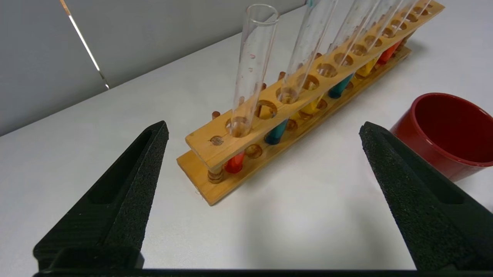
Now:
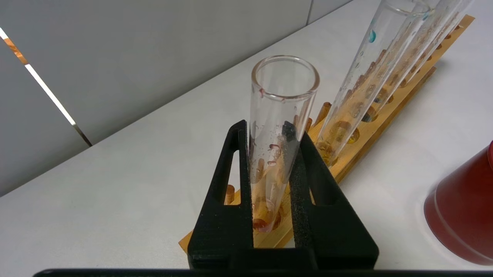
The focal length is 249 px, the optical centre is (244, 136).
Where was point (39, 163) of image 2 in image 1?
[69, 98]
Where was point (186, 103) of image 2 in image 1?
[191, 62]
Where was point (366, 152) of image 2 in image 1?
[336, 112]
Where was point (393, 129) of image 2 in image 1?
[363, 97]
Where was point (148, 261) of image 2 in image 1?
hidden
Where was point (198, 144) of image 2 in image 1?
[198, 94]
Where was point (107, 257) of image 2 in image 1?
hidden
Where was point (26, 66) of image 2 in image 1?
[68, 14]
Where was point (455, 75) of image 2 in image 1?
[429, 59]
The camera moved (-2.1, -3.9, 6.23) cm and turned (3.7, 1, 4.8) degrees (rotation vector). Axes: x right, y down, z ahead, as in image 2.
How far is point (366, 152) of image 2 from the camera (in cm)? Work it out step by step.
Match in image 1: (336, 112)
Lens distortion: small
Corrected for the turn = (336, 112) rotated by (-3.7, -1, -4.8) degrees = (329, 121)
Shift in x = 329 - 366 = -37 px
Pixels from centre = 329 - 244 = 85 px
Depth = (focal length * move right - pixels from centre * move ahead) / shift = (249 * (-2.1) - 85 * 6.23) / (-37) = (-522.9 - 529.55) / (-37) = -1052.45 / (-37) = 28.4 cm
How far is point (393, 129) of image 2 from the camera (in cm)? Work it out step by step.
Match in image 1: (363, 97)
Lens distortion: small
Corrected for the turn = (363, 97) rotated by (-3.7, -1, -4.8) degrees = (354, 104)
Shift in x = 354 - 393 = -39 px
Pixels from centre = 354 - 244 = 110 px
Depth = (focal length * move right - pixels from centre * move ahead) / shift = (249 * (-2.1) - 110 * 6.23) / (-39) = (-522.9 - 685.3) / (-39) = -1208.2 / (-39) = 31.0 cm
